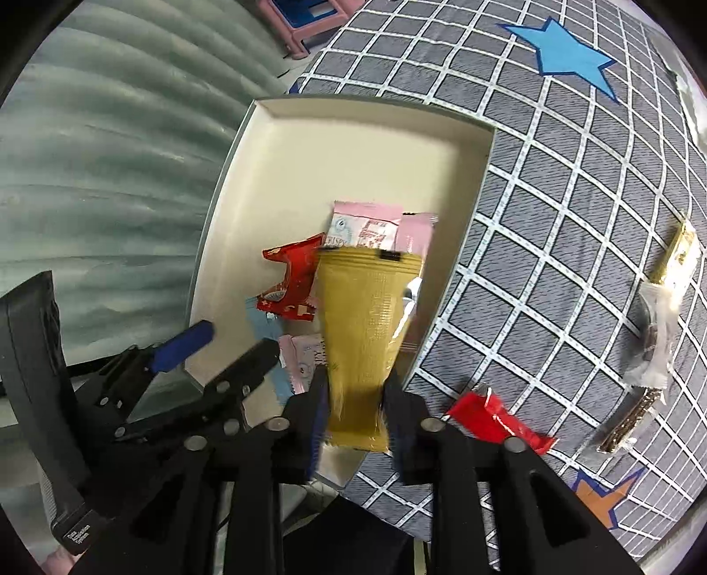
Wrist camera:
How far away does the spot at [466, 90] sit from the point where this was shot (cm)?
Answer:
13.4 cm
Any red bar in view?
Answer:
yep
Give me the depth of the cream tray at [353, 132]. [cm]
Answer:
16.5 cm
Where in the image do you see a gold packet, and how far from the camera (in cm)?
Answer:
[366, 335], 9.9 cm
